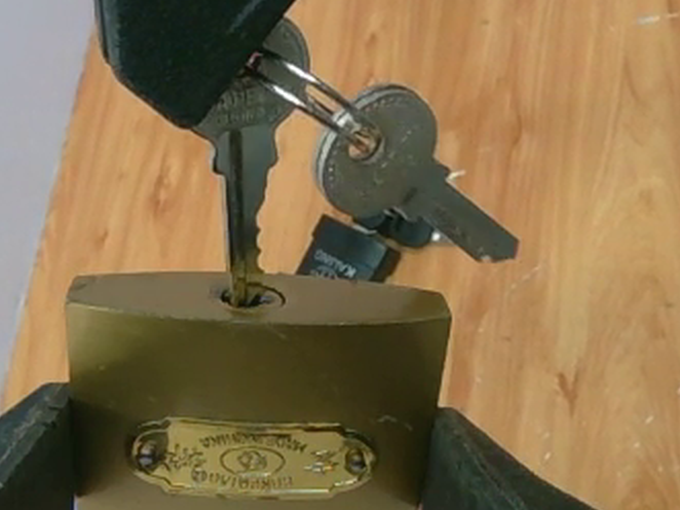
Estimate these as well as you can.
Query: If the arm must stay on the far side of the silver key @ (379, 181) from the unreadable nameplate, which side of the silver key @ (379, 181) should it be on, right or left?
Result: right
Query: If the gripper is at the image centre, which way, left or right, must it move in the image to reach the unreadable nameplate?
Result: left
Query: To crop this photo so the silver key @ (379, 181) stays in but the brass padlock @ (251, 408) is cut off, which side should I trim from, left or right?
Result: left
